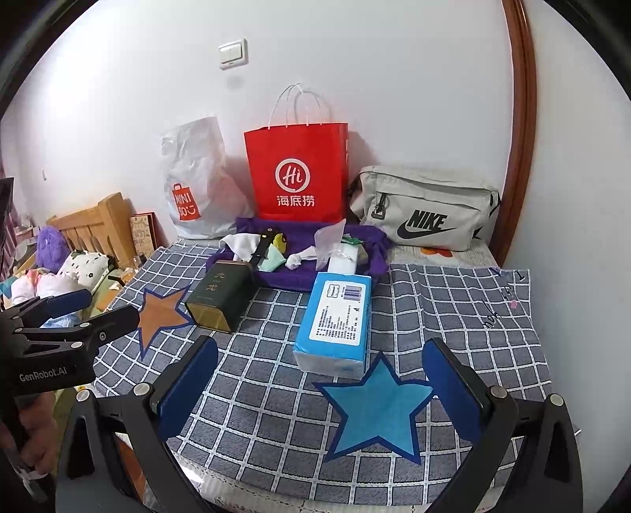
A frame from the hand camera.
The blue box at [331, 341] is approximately 8.9 cm in width.
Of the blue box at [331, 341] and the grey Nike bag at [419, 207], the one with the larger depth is the grey Nike bag.
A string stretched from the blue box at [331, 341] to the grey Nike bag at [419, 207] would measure 37.3 cm.
